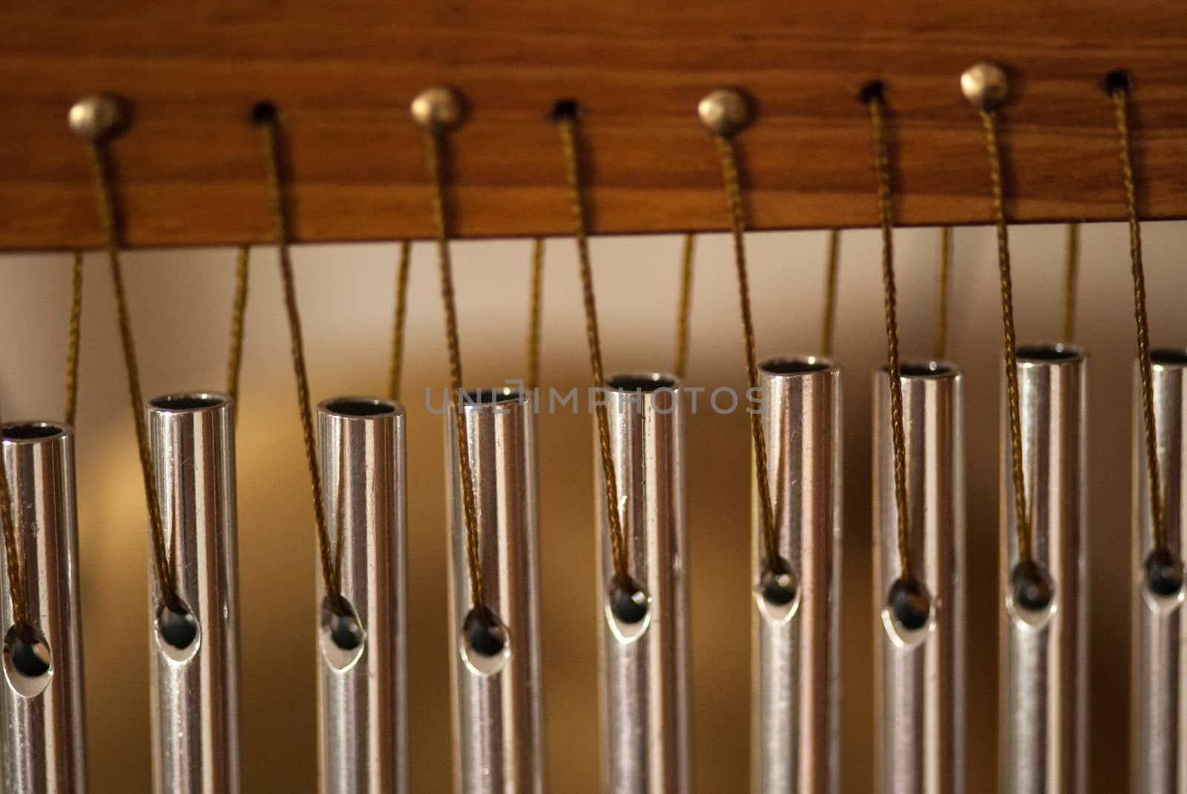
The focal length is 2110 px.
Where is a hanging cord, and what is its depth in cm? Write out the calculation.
Pixel: (437, 205)
Edge pixels: (430, 92), (476, 608)
Span in pixels = √((476 − 430)² + (608 − 92)²) = 518 px
Actual span ≈ 5.6 cm
Distance from the camera = focal length × actual span / span in pixels = 2110 × 5.6 / 518 = 22.8 cm
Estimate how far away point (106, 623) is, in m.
0.30
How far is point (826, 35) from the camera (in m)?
0.23
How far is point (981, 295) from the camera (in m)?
0.32
